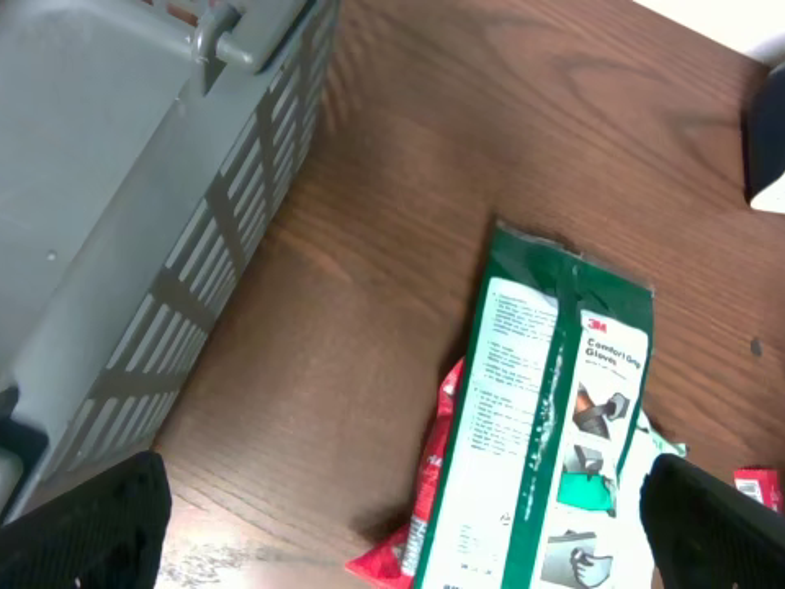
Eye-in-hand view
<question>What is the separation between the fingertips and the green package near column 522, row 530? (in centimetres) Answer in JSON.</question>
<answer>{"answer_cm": 27.2}</answer>
